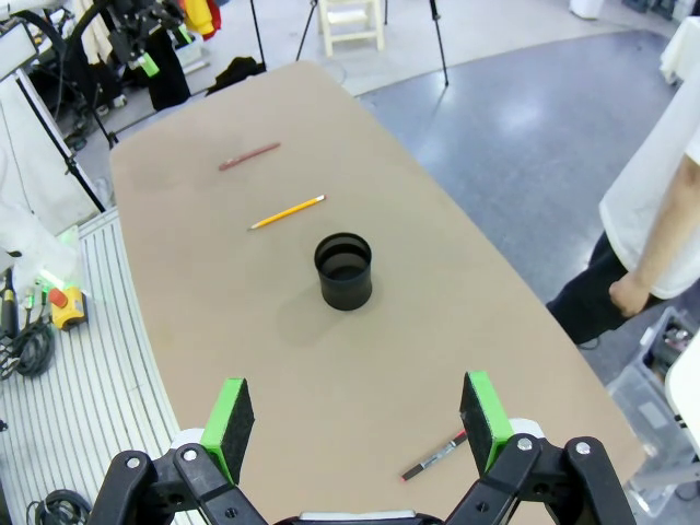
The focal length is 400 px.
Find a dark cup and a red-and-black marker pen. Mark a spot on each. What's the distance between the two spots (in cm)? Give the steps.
Dark cup: at (343, 254), depth ≈ 61.0 cm
Red-and-black marker pen: at (429, 464), depth ≈ 49.4 cm
Difference in the image plane ≈ 31.3 cm
Depth difference = 61.0 - 49.4 = 11.6 cm
Straight-line distance = sqrt(difference in the image plane^2 + depth difference^2) = sqrt(31.3^2 + 11.6^2) = 33.4 cm
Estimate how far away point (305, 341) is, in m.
0.60
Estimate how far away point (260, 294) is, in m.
0.65
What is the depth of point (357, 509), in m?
0.48
